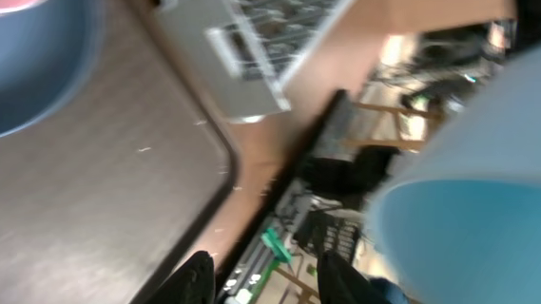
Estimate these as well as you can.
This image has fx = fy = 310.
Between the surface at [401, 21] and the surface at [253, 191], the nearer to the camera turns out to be the surface at [253, 191].
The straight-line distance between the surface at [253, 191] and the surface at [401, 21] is 67.8 cm.
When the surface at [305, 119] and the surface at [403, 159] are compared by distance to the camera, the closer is the surface at [403, 159].
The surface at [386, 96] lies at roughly 281.5 cm from the camera.
